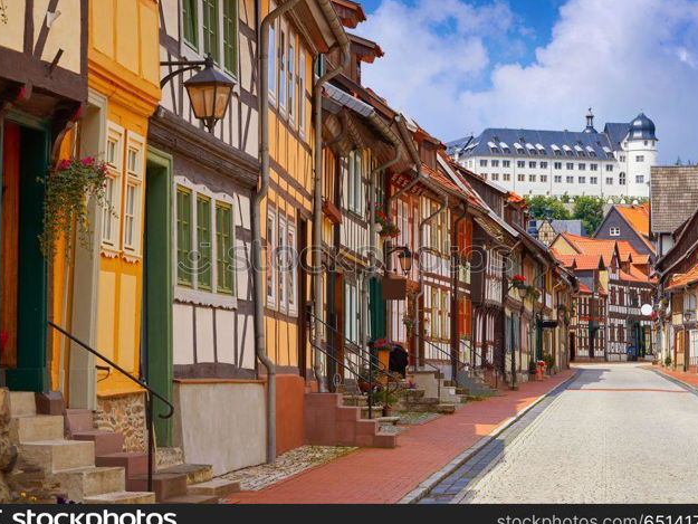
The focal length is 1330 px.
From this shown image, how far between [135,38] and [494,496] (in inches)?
227

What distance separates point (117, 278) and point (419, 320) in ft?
86.5

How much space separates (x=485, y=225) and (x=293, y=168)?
27467 mm

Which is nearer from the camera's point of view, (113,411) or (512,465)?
(113,411)

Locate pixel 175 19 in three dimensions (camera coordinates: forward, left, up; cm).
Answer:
(1395, 182, 254)

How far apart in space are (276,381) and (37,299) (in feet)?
27.7

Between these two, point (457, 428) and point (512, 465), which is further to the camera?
point (457, 428)

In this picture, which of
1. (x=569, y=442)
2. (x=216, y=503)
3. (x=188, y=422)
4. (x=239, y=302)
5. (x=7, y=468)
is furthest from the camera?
(x=569, y=442)

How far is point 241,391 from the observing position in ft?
54.2

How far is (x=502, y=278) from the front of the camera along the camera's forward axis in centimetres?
5239

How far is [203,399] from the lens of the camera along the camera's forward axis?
581 inches

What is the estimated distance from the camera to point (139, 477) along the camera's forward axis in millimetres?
10693

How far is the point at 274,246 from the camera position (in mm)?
18919

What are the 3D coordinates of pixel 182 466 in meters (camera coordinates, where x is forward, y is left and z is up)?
(12.51, 1.57, -1.92)

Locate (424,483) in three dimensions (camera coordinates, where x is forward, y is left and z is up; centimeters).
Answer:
(1490, -85, -248)

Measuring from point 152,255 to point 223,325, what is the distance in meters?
2.48

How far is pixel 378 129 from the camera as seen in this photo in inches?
1040

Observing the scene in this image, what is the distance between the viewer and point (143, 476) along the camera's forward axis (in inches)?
424

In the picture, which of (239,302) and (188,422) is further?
(239,302)

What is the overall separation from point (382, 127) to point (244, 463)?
36.0ft

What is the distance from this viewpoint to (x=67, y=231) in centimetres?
1062

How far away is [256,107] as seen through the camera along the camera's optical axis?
692 inches

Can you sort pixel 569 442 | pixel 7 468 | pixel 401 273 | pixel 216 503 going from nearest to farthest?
pixel 7 468 → pixel 216 503 → pixel 569 442 → pixel 401 273
